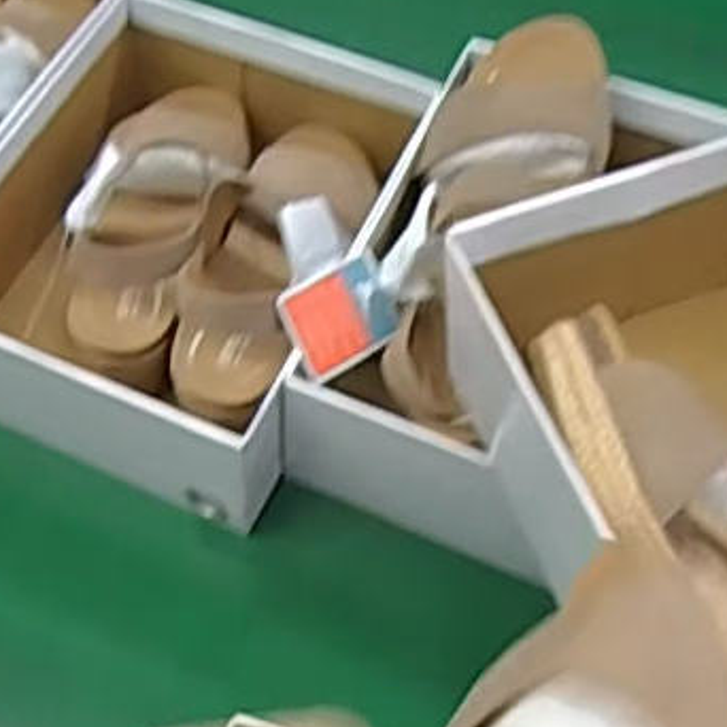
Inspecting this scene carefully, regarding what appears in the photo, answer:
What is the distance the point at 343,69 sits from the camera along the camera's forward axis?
28.11 inches

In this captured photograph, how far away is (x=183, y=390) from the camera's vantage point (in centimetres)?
61.9

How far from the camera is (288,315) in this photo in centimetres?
59.0

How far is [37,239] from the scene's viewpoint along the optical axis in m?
0.725

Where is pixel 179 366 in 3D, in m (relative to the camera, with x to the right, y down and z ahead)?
(-0.097, 0.001, 0.616)

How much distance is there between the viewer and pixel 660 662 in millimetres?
258

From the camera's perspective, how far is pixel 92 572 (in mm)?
632

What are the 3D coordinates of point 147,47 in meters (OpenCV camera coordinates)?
(-0.144, -0.209, 0.769)

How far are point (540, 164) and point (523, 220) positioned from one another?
0.150m

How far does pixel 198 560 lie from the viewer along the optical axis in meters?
0.646

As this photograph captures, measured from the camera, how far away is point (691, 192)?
524 millimetres

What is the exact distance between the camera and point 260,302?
23.63 inches

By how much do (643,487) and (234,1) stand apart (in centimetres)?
58.6

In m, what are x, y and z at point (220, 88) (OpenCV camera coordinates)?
(-0.096, -0.181, 0.772)
